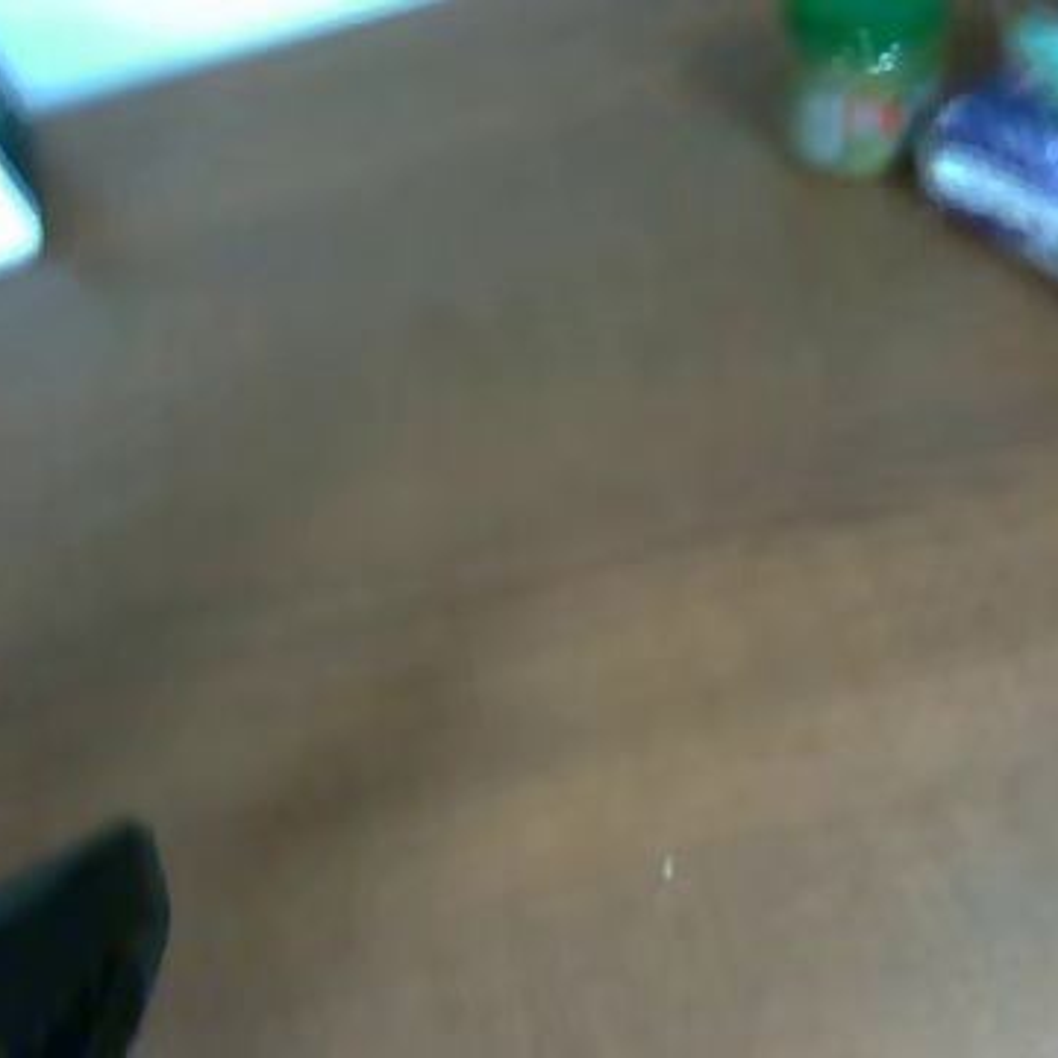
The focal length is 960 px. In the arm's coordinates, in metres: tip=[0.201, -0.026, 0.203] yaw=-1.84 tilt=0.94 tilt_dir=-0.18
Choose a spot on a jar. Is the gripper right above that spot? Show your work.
Jar: at (868, 42)
Spot straight below the gripper: (722, 998)
Offset right in the picture ≈ 0.074 m
Offset up in the picture ≈ 0.350 m
Picture right, in the arm's axes = (cos(yaw), sin(yaw)) = (cos(-1.84), sin(-1.84)) = (-0.266, -0.964)
Picture up, in the arm's axes = (-sin(yaw), cos(yaw)) = (0.964, -0.266)
Move = offset right × picture right + offset up × picture up = 0.074 × (-0.266, -0.964) + 0.350 × (0.964, -0.266) = (0.318, -0.164) m
New position = tip + move = (0.201, -0.026) + (0.318, -0.164) = (0.519, -0.190) m
Length of the move = √(0.318² + (-0.164)²) = 0.358 m
Lined up (within 0.02 m)? 0.358 ≥ 0.02, so no
